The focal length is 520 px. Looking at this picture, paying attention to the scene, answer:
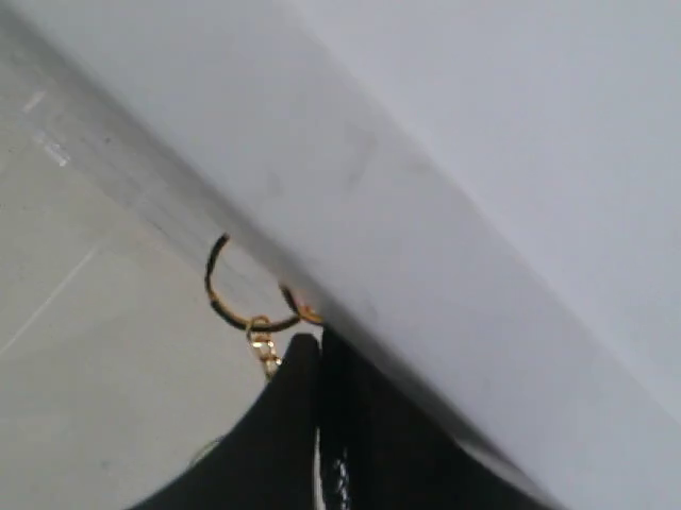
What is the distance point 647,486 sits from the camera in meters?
0.071

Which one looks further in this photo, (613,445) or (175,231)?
(175,231)

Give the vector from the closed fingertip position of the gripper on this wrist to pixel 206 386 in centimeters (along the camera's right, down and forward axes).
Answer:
(-7.1, 5.1, 16.6)

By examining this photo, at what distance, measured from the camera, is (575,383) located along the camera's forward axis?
6.6 centimetres

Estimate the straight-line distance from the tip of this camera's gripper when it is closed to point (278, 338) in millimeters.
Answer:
185

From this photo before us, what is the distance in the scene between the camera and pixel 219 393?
11.34 inches

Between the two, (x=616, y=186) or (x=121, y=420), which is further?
(x=121, y=420)

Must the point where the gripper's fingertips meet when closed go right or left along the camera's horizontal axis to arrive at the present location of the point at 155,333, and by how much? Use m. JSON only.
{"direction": "left", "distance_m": 0.096}

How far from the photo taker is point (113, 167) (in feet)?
0.883

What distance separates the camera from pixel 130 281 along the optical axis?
0.895ft

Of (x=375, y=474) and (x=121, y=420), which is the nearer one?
(x=375, y=474)

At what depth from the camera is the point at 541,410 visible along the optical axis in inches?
2.54

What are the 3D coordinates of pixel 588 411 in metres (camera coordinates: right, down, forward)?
(0.032, 0.023, 0.067)

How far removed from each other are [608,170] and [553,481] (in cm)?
4.0

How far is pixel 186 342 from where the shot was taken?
28.2cm

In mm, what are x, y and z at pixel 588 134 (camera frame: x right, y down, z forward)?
(32, -13, 68)

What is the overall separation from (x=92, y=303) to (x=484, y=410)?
0.820 ft

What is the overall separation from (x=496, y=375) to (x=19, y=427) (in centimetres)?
27.3

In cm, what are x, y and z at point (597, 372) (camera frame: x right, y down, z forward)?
(3.3, 1.8, 6.7)

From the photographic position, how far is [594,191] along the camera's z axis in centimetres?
6.8

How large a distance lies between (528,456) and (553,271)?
0.075 feet

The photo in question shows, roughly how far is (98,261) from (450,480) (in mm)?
244

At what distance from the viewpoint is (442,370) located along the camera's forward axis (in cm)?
6.0

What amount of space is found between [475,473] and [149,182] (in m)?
0.245

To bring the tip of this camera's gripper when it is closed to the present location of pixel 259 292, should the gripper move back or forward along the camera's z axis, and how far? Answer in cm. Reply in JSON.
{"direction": "forward", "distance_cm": 17.4}
